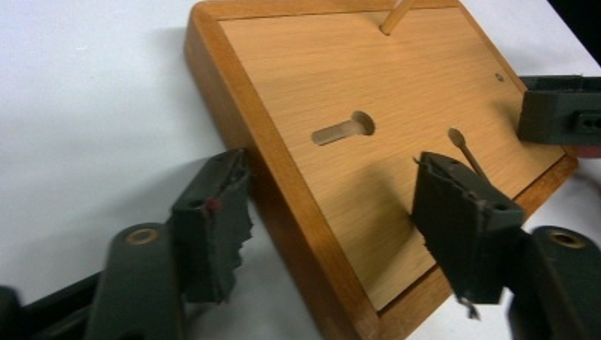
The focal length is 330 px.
(1) Is the spot at <239, 104> nearer to the camera than the thin wooden peg, or the other way round?
Solution: Comparing the thin wooden peg and the spot at <239, 104>, the smaller distance from the camera belongs to the spot at <239, 104>.
(2) Looking at this photo, what's the depth of the spot at <182, 245>?
Solution: The photo places the spot at <182, 245> at a depth of 6.5 cm.
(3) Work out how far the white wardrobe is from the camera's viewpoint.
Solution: I can't see the white wardrobe here.
